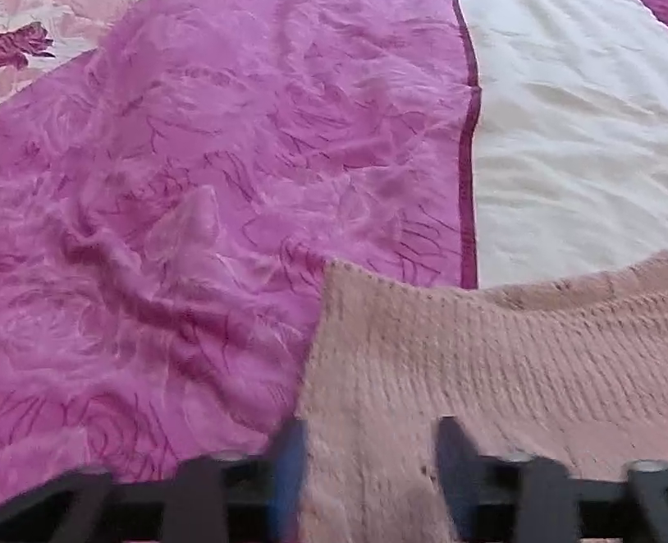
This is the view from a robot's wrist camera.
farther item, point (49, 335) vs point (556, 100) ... point (556, 100)
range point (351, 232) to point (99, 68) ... 31.6 cm
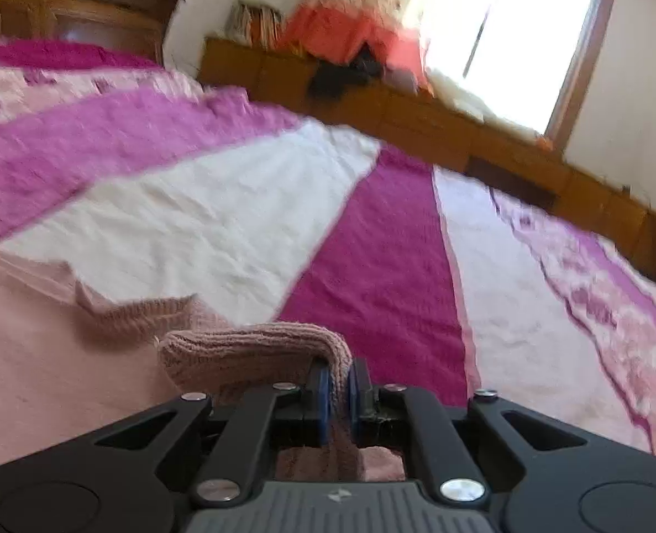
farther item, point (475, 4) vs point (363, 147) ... point (475, 4)
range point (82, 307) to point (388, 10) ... 249.4 cm
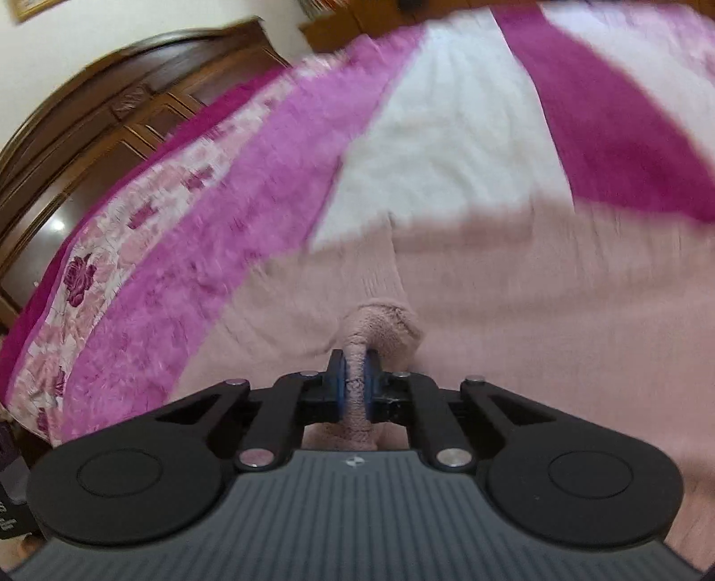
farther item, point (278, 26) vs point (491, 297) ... point (278, 26)
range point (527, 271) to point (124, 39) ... 165.3 cm
